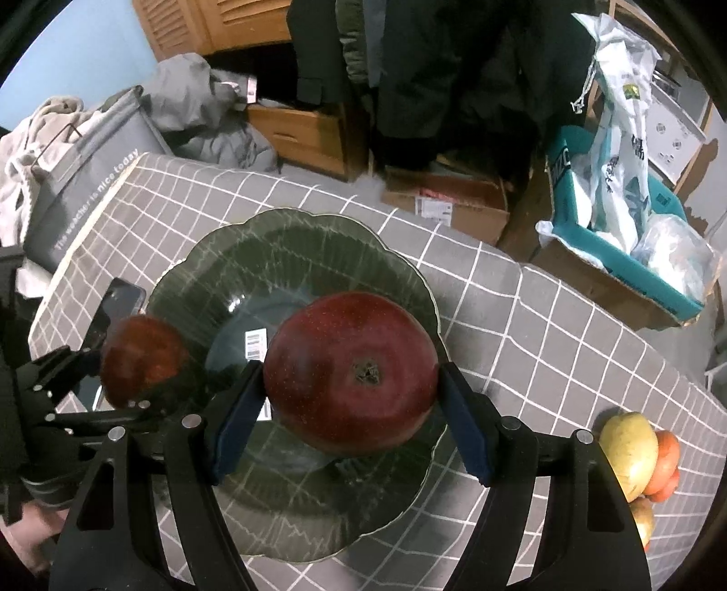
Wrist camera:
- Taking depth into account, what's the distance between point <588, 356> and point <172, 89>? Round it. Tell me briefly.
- It comes to 85 centimetres.
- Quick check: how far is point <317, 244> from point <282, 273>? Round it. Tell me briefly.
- I'd say 4 centimetres.
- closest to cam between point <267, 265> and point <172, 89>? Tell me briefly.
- point <267, 265>
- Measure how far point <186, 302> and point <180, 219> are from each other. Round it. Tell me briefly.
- About 13 centimetres, straight-line.
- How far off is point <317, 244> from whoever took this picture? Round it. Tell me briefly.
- Looks like 22 centimetres.
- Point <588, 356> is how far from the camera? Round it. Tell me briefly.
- 17 centimetres from the camera.
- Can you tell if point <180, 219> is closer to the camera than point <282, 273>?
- No.
